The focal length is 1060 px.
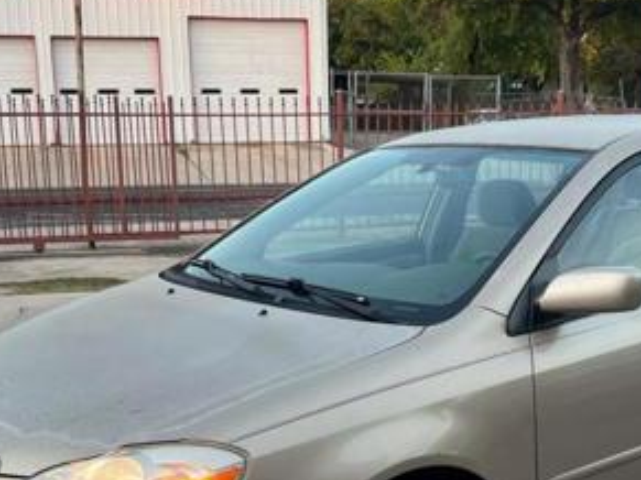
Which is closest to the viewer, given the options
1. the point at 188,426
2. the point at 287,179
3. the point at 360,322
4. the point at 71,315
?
the point at 188,426

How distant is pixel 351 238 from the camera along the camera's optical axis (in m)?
3.74

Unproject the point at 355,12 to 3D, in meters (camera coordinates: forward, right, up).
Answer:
(65.92, 2.21, 13.68)

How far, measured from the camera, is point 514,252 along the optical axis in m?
3.08

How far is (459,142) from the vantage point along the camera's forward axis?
3.87m

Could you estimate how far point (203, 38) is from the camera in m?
30.7

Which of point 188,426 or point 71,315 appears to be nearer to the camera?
point 188,426

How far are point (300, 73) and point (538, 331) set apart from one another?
2880cm

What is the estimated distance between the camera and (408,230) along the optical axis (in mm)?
3646

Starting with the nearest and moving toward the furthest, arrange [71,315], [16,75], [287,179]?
[71,315]
[287,179]
[16,75]

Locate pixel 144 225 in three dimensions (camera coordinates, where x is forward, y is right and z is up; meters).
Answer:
(14.24, -2.31, 0.17)

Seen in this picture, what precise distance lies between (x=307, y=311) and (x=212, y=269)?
744mm

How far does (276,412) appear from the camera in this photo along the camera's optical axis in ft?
8.28

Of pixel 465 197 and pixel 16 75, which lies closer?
pixel 465 197

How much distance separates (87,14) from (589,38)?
25266 millimetres

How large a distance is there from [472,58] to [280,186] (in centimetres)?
3162

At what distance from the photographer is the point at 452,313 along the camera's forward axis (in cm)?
292

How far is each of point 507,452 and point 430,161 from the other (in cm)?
133

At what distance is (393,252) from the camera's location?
3.56m

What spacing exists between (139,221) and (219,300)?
10.9 m

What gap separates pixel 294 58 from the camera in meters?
31.3

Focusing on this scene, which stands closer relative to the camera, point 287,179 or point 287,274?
point 287,274

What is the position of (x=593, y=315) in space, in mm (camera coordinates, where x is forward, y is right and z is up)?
(3074, 805, -222)
